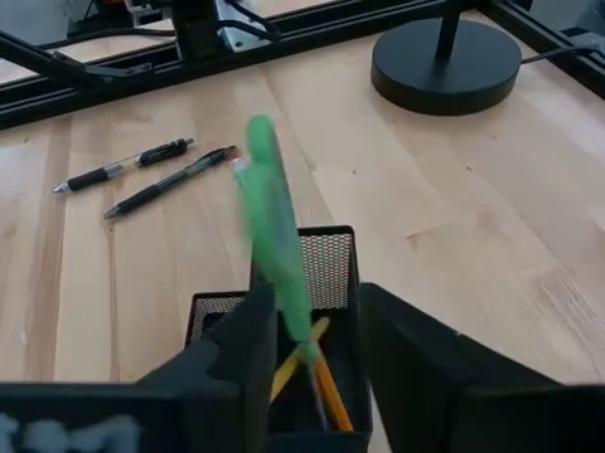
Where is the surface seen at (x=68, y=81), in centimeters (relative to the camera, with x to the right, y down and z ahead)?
(-27.2, -16.9, 45.5)

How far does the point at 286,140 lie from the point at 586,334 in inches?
11.52

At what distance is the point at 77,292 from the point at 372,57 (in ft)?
1.255

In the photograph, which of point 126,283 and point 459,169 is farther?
point 459,169

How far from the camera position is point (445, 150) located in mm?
392

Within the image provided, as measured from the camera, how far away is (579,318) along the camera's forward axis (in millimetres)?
283

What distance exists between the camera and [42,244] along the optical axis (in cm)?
35.1

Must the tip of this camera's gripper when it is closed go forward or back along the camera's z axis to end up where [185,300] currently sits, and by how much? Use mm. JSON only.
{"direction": "forward", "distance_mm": 199}

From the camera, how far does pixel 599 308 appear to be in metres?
0.286

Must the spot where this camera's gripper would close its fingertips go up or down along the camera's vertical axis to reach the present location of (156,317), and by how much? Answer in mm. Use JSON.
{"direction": "down", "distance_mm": 50}

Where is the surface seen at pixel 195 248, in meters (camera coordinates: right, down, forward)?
(-0.090, 0.019, 0.338)

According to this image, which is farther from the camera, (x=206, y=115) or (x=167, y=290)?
(x=206, y=115)

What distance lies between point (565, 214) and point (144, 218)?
0.355m

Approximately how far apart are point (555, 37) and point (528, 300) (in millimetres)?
337

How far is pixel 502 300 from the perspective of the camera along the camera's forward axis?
11.57 inches

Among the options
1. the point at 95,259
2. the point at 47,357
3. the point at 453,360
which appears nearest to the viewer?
the point at 453,360

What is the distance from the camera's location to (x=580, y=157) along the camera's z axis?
1.228ft

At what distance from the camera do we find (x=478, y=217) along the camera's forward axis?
341 mm

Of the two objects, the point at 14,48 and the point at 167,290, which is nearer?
the point at 167,290

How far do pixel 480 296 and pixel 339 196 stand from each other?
0.138 metres

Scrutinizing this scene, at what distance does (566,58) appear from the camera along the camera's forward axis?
44.9 cm

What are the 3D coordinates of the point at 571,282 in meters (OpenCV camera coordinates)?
(0.190, 0.040, 0.299)

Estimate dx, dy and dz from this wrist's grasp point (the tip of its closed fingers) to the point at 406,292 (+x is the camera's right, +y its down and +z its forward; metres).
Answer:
(0.072, 0.029, 0.193)

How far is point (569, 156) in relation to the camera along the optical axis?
376 millimetres

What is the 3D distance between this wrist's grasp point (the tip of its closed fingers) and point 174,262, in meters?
0.248

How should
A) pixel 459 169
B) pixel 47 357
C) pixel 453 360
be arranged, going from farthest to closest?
1. pixel 459 169
2. pixel 47 357
3. pixel 453 360

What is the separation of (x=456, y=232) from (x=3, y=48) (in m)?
0.483
